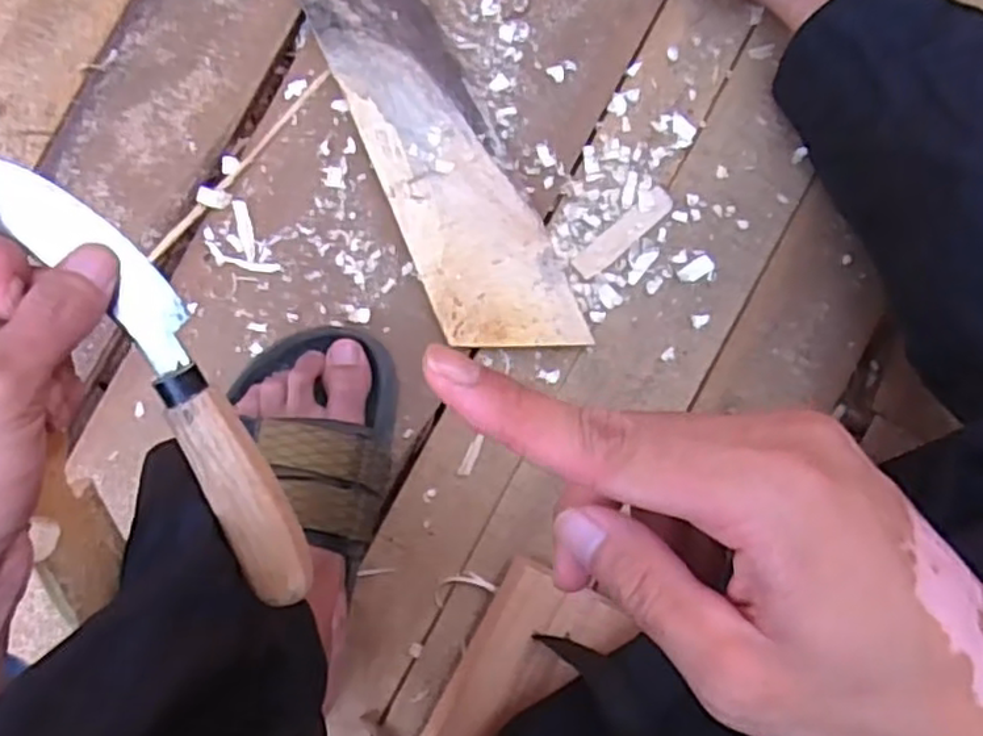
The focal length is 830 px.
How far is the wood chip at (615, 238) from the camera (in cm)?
55.5
